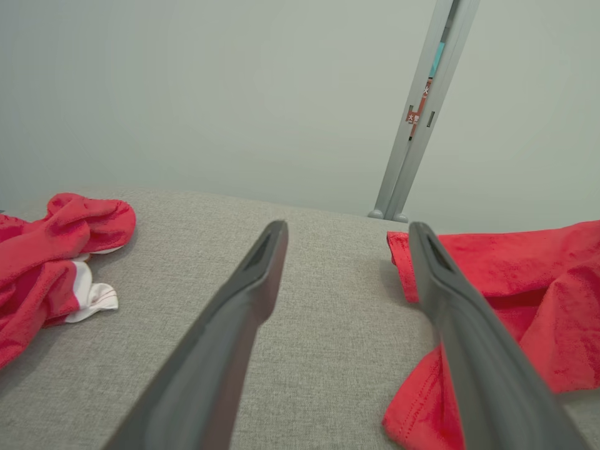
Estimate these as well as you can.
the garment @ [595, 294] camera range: 8.0 in
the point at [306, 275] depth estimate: 11.8 in
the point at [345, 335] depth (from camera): 9.6 in
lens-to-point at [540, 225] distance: 29.4 in
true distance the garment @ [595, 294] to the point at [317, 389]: 8.6 in
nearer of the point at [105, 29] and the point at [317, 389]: The point at [317, 389]
